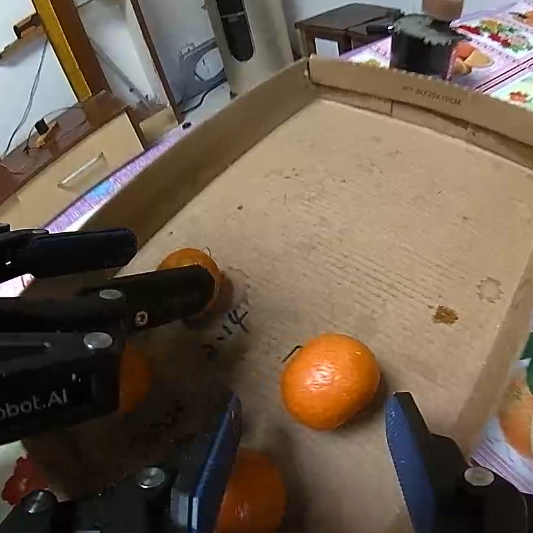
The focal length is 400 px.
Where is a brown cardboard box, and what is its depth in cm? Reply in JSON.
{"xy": [373, 205], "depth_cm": 21.5}
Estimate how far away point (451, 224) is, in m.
0.202
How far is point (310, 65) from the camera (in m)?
0.268
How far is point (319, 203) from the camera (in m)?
0.221
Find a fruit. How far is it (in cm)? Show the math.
Location: (330, 378)
Edge pixels: (289, 412), (368, 348)
Span in pixels = sqrt((368 - 289)^2 + (412 - 348)^2) = 102 px
True span ≈ 3.5 cm
Distance = focal length * true span / span in pixels = 400 * 3.5 / 102 = 13.7 cm
